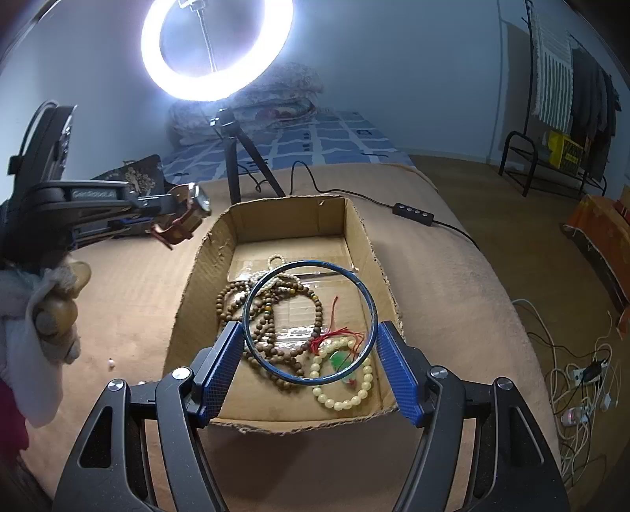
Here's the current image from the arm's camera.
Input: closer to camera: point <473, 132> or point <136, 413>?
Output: point <136, 413>
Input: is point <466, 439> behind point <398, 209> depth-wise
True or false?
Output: false
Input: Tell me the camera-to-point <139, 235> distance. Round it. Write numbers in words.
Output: forty centimetres
